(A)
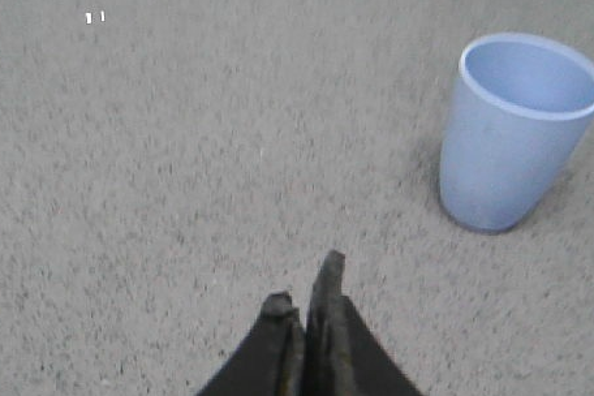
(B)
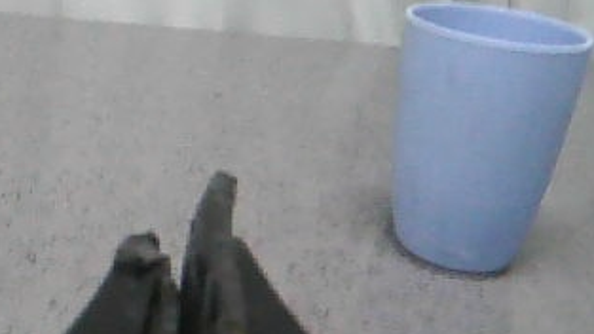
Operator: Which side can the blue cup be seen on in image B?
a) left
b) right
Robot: b) right
